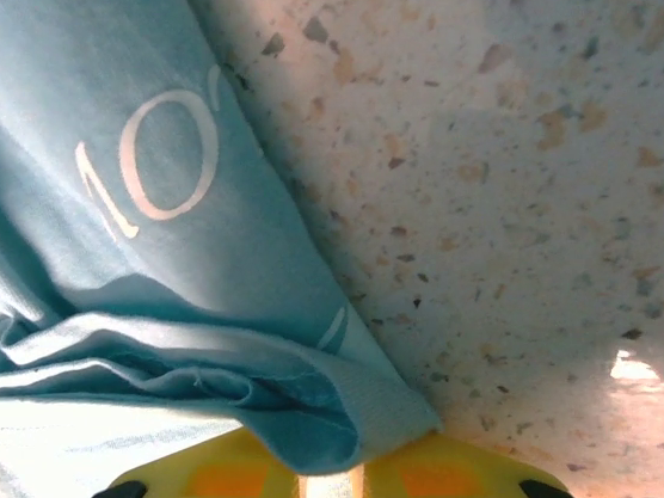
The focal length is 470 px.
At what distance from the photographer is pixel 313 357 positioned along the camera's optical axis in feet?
0.242

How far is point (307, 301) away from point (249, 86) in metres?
0.034

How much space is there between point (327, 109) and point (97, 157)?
0.128 ft

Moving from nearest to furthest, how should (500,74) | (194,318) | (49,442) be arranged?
(500,74), (194,318), (49,442)

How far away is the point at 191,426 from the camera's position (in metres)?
0.098

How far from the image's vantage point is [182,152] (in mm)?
70

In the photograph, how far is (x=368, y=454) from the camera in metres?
0.070

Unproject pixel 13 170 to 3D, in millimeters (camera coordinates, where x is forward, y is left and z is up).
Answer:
(86, 60, 15)

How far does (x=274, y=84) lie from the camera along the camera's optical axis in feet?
0.218

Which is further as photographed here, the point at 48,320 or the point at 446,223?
the point at 48,320

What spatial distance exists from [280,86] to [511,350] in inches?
2.03

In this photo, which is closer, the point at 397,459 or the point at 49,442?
the point at 397,459

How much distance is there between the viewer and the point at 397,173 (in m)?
0.065

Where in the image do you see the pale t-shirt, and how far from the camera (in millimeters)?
(84, 111), 72 millimeters

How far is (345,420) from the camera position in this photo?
7.6 cm

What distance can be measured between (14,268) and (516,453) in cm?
10.4

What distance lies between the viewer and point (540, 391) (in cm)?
7.1

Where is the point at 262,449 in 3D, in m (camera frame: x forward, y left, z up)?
(0.072, 0.011, -0.031)
